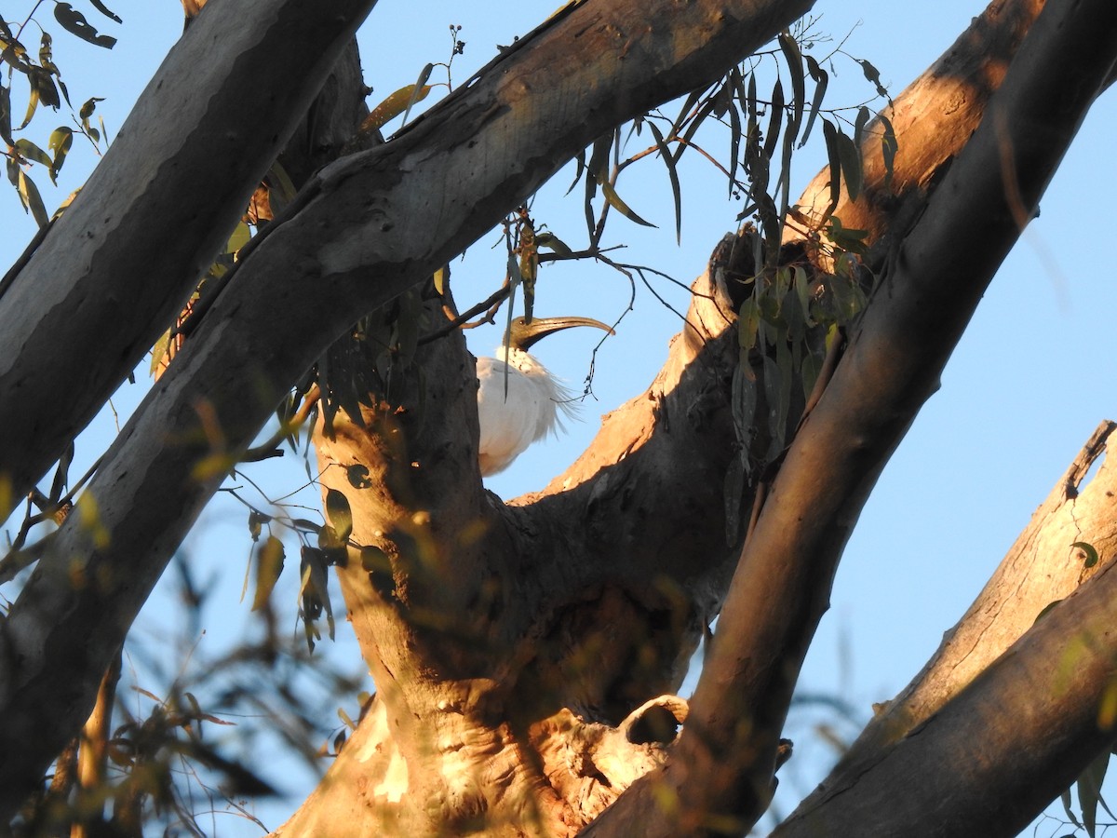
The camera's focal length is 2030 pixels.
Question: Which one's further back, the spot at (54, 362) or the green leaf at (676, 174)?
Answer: green leaf at (676, 174)

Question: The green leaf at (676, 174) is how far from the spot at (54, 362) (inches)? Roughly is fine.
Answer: 37

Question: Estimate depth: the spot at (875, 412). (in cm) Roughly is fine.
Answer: 212

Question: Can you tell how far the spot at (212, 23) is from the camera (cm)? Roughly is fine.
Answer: 218

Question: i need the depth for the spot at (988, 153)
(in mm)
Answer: 2069

